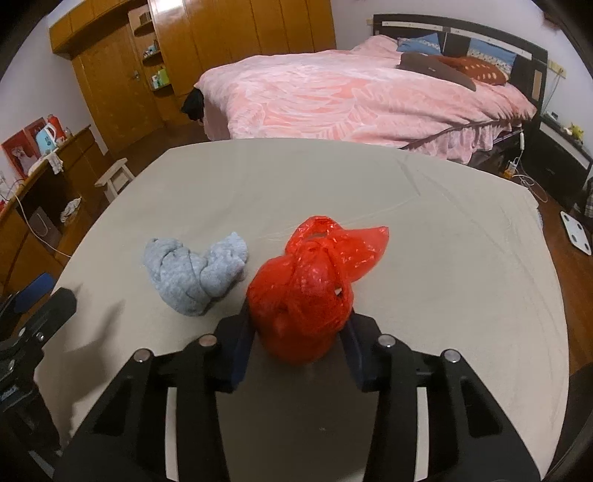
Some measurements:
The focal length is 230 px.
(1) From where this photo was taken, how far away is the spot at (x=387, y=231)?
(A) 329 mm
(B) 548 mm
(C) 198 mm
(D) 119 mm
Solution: D
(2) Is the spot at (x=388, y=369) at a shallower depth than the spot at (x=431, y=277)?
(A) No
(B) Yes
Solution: B
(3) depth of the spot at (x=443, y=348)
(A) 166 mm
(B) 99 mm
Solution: B
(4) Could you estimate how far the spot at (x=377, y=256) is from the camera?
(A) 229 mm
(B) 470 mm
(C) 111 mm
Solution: C
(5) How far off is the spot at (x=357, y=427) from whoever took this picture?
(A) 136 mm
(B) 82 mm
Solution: B
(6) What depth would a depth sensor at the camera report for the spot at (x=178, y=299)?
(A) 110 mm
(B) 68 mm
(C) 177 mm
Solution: A
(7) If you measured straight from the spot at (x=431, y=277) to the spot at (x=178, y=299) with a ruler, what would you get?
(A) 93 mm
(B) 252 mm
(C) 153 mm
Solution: C
